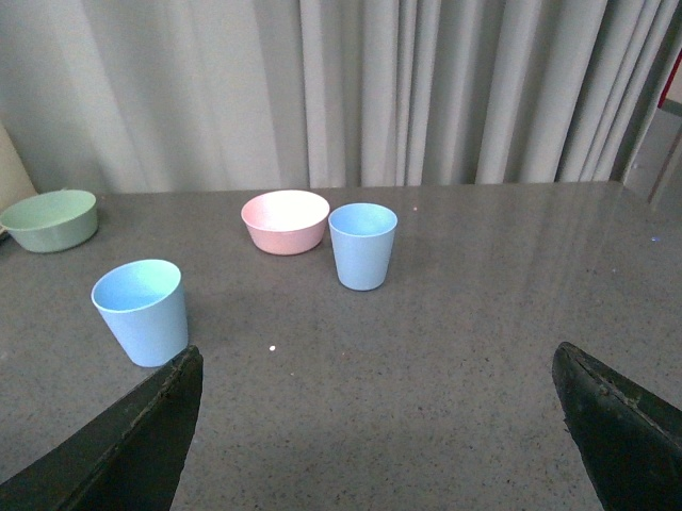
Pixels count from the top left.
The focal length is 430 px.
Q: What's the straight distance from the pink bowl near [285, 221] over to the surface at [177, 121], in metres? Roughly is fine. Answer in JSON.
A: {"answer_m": 0.26}
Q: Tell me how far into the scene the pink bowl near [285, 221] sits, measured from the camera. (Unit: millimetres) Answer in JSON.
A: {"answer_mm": 636}
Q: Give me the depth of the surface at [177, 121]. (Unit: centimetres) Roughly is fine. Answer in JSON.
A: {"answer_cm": 69}
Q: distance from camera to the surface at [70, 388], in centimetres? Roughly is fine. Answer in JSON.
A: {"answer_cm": 38}
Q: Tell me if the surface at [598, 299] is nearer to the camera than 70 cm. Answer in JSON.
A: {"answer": true}
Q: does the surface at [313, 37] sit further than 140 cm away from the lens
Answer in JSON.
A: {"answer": false}
